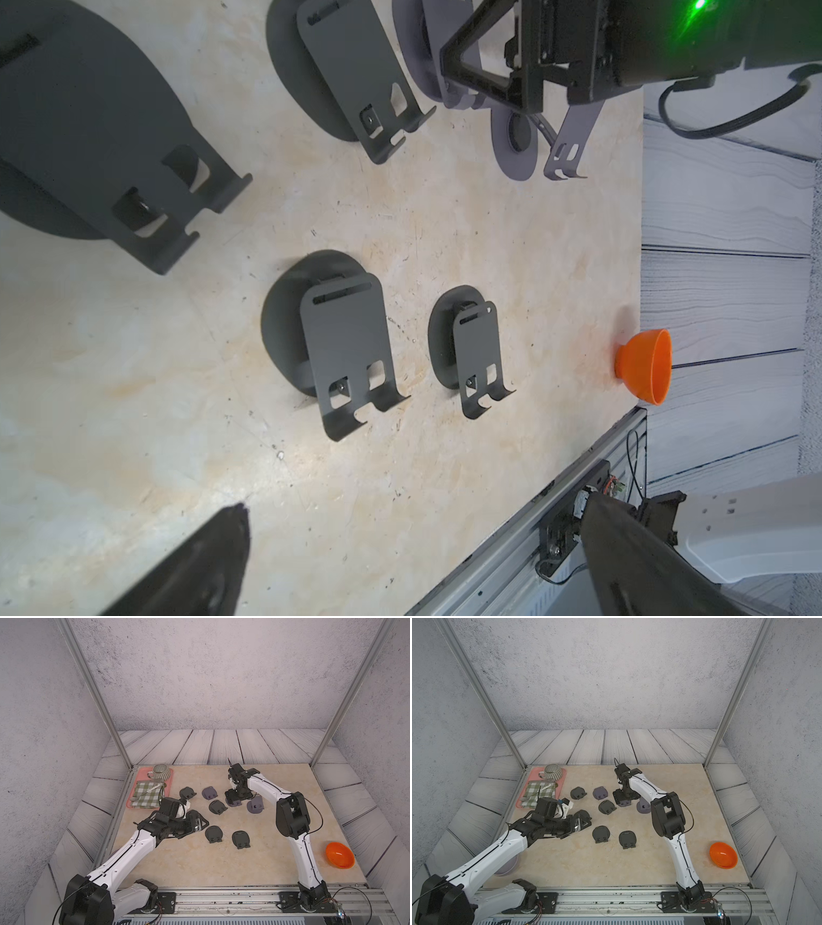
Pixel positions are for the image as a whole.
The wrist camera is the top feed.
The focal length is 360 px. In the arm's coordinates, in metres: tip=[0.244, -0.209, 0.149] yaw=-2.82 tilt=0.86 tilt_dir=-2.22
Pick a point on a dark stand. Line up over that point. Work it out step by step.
Dark stand: at (49, 122)
Going straight down, the gripper lands at: (235, 411)
Error right in the picture ~ -0.068 m
Error up in the picture ~ 0.113 m
Picture right, in the arm's axes = (cos(yaw), sin(yaw)) = (cos(-2.82), sin(-2.82)) = (-0.949, -0.316)
Picture up, in the arm's axes = (-sin(yaw), cos(yaw)) = (0.316, -0.949)
Move = error right * picture right + error up * picture up = -0.068 * (-0.949, -0.316) + 0.113 * (0.316, -0.949) = (0.100, -0.086) m
Target = tip + move = (0.244, -0.209) + (0.100, -0.086) = (0.344, -0.295) m
Distance to move = sqrt(0.100**2 + (-0.086)**2) = 0.132 m
Lined up before moving (within 0.02 m)? 0.132 >= 0.02, so no
